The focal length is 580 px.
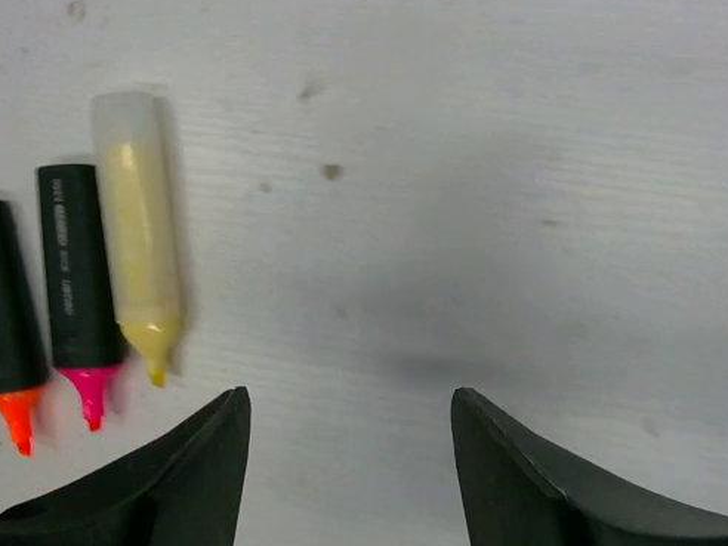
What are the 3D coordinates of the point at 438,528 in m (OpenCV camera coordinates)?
(0.027, 0.092, 0.204)

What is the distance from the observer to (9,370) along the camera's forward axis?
21.3 cm

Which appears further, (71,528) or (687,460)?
(687,460)

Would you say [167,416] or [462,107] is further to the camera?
[167,416]

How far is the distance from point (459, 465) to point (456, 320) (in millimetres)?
64

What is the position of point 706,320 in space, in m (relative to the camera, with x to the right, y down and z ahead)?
(0.105, 0.015, 0.178)

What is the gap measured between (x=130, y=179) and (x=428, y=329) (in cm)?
11.2

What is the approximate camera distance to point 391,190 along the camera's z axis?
0.19m

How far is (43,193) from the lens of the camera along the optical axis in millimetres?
205

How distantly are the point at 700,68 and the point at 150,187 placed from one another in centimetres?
17.4

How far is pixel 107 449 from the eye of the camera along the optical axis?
227mm

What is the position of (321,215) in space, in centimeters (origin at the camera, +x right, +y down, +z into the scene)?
(-1.4, -1.9, 19.8)

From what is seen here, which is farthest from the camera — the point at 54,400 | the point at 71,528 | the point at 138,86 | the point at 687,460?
the point at 54,400

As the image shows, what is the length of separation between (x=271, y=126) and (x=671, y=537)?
0.571 feet

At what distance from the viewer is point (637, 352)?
0.18 meters

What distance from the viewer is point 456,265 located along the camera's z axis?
0.19 meters

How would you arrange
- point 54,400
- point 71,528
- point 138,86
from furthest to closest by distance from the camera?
point 54,400, point 138,86, point 71,528

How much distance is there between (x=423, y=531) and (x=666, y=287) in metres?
0.12

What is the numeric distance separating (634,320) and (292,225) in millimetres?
115

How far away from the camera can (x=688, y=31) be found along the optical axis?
170 millimetres

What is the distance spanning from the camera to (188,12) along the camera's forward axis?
0.649 ft

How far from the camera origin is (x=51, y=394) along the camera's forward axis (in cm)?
22.9

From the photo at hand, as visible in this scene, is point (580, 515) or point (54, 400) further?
point (54, 400)
